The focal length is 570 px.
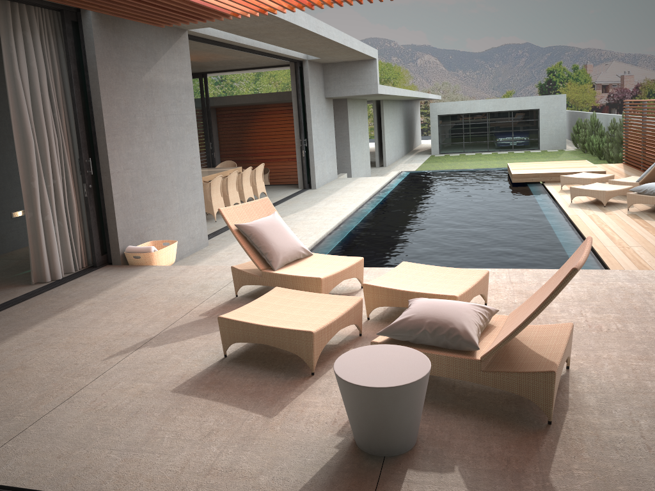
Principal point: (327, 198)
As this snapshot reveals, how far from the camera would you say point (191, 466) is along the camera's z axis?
2.70m

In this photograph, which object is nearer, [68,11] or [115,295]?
[115,295]

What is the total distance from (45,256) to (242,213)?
7.76 feet

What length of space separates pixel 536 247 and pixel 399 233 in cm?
213

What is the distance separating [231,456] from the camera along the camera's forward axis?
2.76 meters

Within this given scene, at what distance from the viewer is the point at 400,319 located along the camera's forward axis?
3280 millimetres

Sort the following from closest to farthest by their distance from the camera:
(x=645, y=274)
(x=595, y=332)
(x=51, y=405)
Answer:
(x=51, y=405) < (x=595, y=332) < (x=645, y=274)

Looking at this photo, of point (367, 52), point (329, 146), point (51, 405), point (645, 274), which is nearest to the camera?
point (51, 405)

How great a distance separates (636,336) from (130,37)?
6.25 metres

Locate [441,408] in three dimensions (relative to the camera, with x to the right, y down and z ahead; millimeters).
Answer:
(620, 1142, 3070)

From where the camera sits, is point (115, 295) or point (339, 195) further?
point (339, 195)

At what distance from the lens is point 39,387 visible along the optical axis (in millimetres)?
3634

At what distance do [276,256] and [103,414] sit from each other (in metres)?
2.11

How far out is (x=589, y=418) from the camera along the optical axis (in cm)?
288

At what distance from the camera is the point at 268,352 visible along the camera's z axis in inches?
155

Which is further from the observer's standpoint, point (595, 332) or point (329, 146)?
point (329, 146)

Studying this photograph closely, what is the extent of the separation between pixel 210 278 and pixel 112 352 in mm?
1829

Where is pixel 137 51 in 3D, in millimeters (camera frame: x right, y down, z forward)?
(-2395, -1846, 7114)

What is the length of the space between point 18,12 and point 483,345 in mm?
5523

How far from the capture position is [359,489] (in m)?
2.46

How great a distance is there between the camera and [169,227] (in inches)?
305

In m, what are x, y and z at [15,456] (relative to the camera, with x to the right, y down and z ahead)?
(-1.59, 1.32, 2.88)

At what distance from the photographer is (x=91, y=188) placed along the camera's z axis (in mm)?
6532
